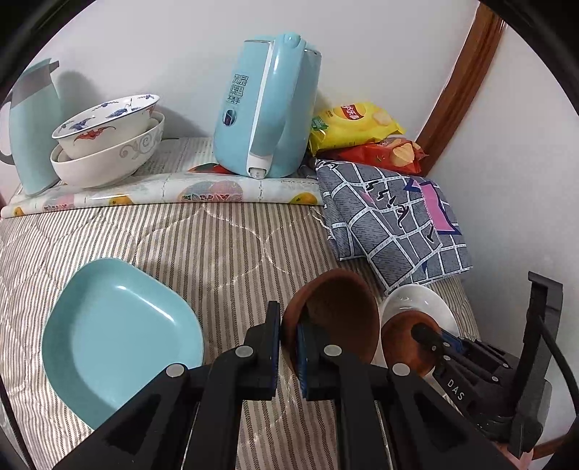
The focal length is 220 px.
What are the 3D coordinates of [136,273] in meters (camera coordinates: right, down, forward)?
(-0.123, 0.018, 0.153)

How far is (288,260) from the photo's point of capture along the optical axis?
0.25 m

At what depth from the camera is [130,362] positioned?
136mm

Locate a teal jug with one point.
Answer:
(33,123)

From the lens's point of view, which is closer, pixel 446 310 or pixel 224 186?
pixel 446 310

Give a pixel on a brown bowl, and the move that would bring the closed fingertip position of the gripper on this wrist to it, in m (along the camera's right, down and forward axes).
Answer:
(337, 318), offset (0.033, 0.009, 0.007)

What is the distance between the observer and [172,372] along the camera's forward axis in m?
0.06

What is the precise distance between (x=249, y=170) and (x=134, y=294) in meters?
0.21

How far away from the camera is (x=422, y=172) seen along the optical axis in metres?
0.50

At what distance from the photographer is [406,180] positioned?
29.1cm

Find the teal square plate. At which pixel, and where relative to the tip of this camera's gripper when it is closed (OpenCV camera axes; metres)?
(119, 336), offset (-0.143, 0.039, 0.012)

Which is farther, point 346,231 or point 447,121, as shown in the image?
point 447,121

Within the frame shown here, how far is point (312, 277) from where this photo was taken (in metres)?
0.25

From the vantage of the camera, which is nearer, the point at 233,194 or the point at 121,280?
the point at 121,280

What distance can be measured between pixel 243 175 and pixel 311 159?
12.8 centimetres

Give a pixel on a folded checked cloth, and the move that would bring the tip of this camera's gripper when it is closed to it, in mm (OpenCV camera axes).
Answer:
(394, 221), offset (151, -77, 149)

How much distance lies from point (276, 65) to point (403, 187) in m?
0.24

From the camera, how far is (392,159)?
0.30m

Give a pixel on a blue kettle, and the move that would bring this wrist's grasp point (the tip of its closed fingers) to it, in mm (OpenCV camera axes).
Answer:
(266, 109), offset (-18, -170, 49)

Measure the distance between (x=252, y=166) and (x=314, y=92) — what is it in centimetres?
13.9

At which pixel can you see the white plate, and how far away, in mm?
(416, 300), 204 mm

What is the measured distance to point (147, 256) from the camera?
0.21 meters

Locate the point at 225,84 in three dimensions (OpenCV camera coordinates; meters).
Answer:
(-0.106, -0.294, 0.301)
